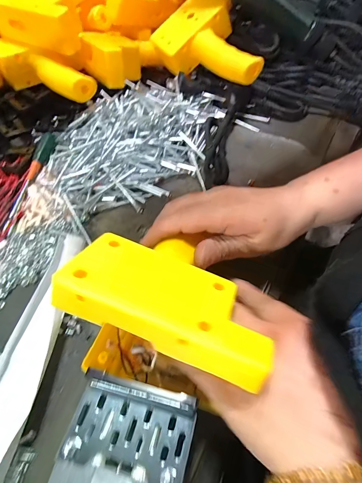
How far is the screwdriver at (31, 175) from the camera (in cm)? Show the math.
Edges: (49, 132), (7, 235)
True size parallel to the image plane ~ 13.2 cm
Size in the image = sqrt((49 - 7)**2 + (235 - 132)**2) = 111 px
Focal length ~ 290 px
Depth = focal length * true size / size in the image = 290 * 13.2 / 111 = 34.5 cm
